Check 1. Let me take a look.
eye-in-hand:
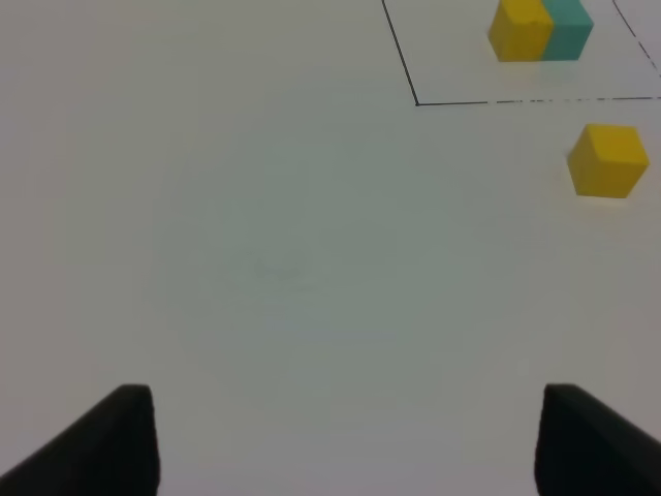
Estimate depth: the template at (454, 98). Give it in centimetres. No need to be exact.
55 centimeters.
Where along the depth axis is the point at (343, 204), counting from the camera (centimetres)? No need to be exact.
47 centimeters.
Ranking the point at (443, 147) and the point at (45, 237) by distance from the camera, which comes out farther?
The point at (443, 147).
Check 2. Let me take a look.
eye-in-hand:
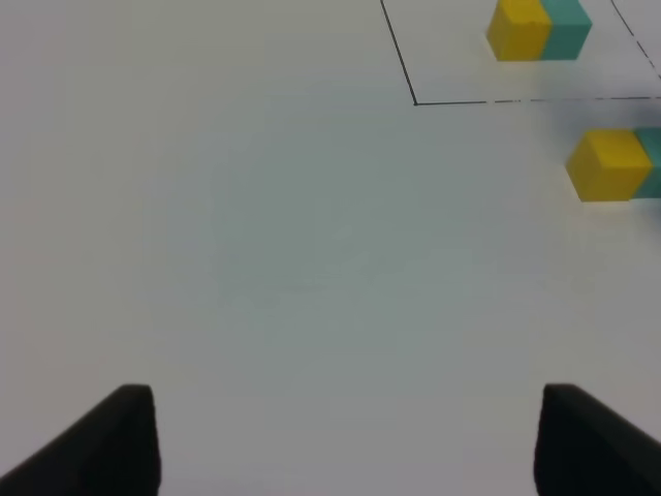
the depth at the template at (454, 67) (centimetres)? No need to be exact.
58 centimeters.
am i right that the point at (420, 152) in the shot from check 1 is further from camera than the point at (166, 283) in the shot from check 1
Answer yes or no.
Yes.
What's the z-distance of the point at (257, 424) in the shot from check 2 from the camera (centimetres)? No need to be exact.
36 centimeters.
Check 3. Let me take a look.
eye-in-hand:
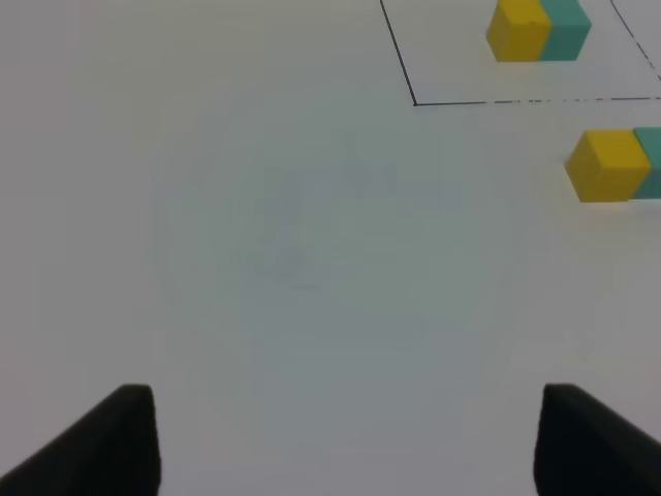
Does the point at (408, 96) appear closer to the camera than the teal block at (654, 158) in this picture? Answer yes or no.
No.
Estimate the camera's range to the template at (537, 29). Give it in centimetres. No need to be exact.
57 centimeters.
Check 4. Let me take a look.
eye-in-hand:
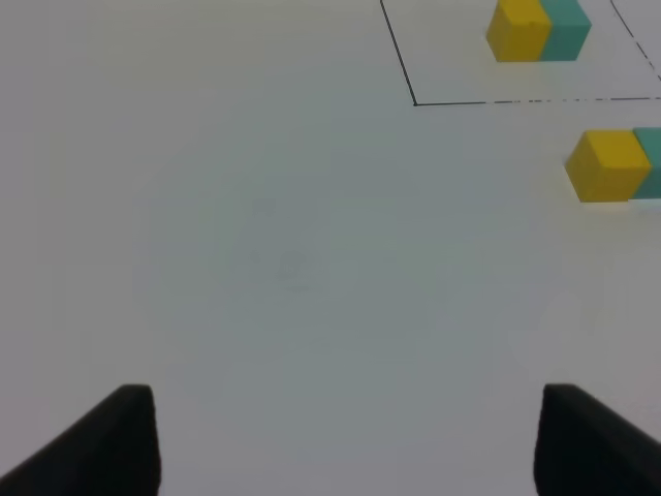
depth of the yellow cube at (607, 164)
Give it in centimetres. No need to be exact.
47 centimeters.
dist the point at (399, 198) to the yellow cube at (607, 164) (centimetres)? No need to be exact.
15 centimeters.
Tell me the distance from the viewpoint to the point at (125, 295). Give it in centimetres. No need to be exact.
41 centimeters.
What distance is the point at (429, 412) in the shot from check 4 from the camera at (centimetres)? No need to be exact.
37 centimeters.
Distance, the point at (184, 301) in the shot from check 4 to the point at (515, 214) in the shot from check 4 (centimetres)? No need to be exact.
25 centimeters.
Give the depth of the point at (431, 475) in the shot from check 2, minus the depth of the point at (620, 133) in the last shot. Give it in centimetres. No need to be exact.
-14 centimeters.
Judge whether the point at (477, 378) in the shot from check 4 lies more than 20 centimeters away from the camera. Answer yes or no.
Yes.
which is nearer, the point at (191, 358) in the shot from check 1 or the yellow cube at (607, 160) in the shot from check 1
The point at (191, 358) in the shot from check 1.
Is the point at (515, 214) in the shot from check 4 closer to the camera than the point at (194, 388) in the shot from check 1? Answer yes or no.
No.
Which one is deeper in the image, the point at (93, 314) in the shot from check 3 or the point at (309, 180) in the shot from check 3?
The point at (309, 180) in the shot from check 3.
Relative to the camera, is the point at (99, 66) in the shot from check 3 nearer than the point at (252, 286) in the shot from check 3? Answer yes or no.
No.
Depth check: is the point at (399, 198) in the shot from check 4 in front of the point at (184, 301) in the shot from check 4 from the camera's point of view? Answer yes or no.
No.
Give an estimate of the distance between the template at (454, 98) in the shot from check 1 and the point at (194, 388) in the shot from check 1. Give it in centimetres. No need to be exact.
34 centimeters.
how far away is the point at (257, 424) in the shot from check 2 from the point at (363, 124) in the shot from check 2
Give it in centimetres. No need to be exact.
27 centimeters.
